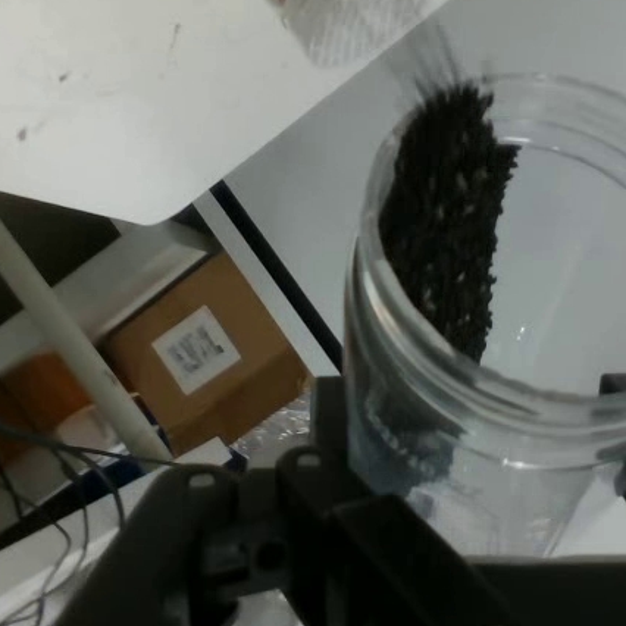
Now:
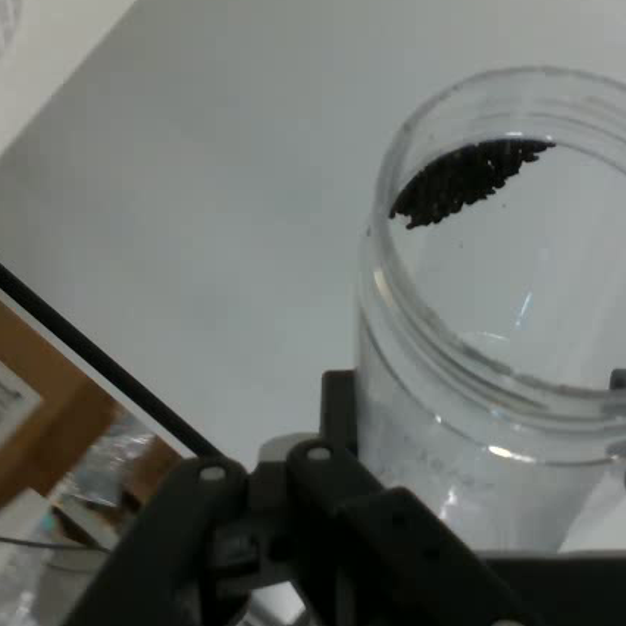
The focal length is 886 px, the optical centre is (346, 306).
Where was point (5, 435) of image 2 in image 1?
[199, 383]
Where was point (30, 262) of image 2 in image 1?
[267, 229]
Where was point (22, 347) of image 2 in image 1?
[235, 306]
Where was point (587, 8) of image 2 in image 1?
out of view
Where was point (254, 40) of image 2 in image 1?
[535, 59]
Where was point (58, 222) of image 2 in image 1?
[301, 197]
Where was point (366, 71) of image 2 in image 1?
out of view
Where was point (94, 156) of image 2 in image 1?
[351, 142]
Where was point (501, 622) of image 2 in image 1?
on the gripper
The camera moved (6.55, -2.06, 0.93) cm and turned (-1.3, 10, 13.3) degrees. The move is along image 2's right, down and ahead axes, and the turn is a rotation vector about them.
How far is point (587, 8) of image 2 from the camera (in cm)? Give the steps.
Match in image 1: out of view, so can't triangulate
Estimated depth ≈ 91.5 cm
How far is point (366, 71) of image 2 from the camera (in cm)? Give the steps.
Match in image 1: out of view, so can't triangulate
Estimated depth ≈ 95.9 cm
